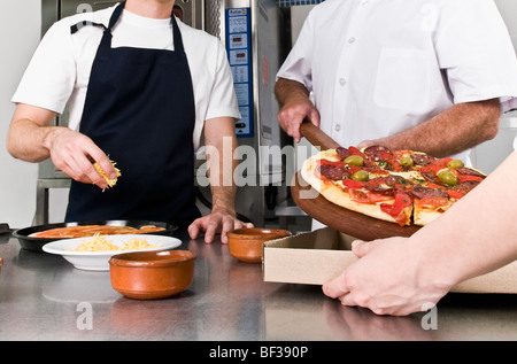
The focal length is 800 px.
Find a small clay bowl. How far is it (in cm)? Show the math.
Location: (152, 273)
Edge pixels: (110, 276), (193, 270)
Apparent size = √((193 − 110)² + (276 − 270)²) = 83 px
True size ≈ 12.5 cm
Depth = focal length × true size ÷ apparent size = 800 × 12.5 ÷ 83 = 120.5 cm
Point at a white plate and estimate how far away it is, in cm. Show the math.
Location: (103, 256)
Edge pixels: (44, 250), (180, 241)
Apparent size = √((180 − 44)² + (250 − 241)²) = 136 px
True size ≈ 24.2 cm
Depth = focal length × true size ÷ apparent size = 800 × 24.2 ÷ 136 = 142.4 cm
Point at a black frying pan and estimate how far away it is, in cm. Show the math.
Location: (43, 241)
Edge pixels: (13, 235), (175, 225)
Apparent size = √((175 − 13)² + (235 − 225)²) = 162 px
True size ≈ 31.6 cm
Depth = focal length × true size ÷ apparent size = 800 × 31.6 ÷ 162 = 156.0 cm
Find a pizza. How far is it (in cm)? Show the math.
Location: (391, 183)
Edge pixels: (301, 173), (473, 187)
Apparent size = √((473 − 301)² + (187 − 173)²) = 173 px
True size ≈ 32.5 cm
Depth = focal length × true size ÷ apparent size = 800 × 32.5 ÷ 173 = 150.3 cm
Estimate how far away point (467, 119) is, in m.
1.908
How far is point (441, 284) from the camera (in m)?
1.086
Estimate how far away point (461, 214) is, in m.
1.051
